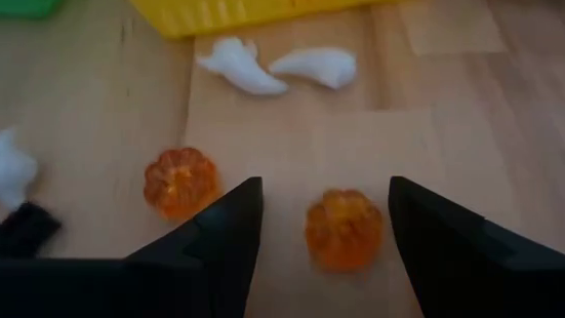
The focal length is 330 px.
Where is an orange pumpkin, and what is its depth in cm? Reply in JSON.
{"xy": [341, 228], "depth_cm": 9.7}
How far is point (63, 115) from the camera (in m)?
0.125
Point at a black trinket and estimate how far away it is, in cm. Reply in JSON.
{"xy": [8, 231], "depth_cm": 9.7}
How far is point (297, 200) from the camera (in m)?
0.112
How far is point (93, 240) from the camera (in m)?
0.105
